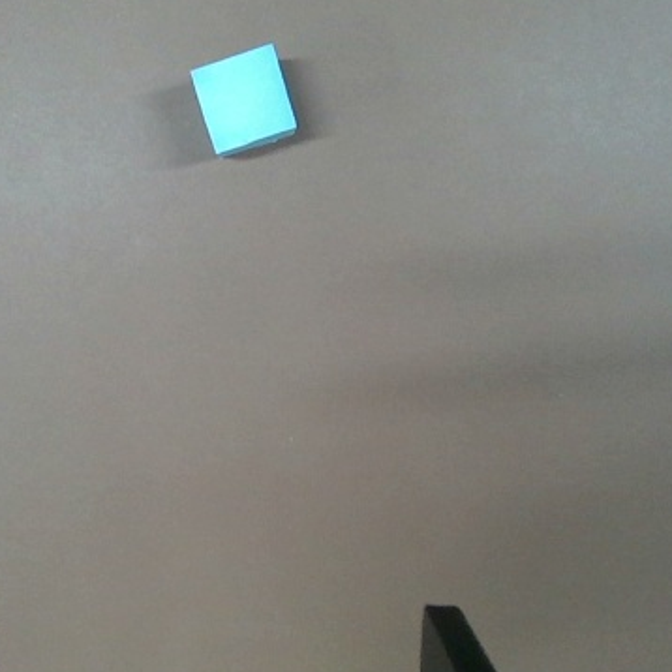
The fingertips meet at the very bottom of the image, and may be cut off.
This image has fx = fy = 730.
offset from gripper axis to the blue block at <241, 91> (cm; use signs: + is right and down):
0.1, -22.9
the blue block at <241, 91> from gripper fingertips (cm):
43.3
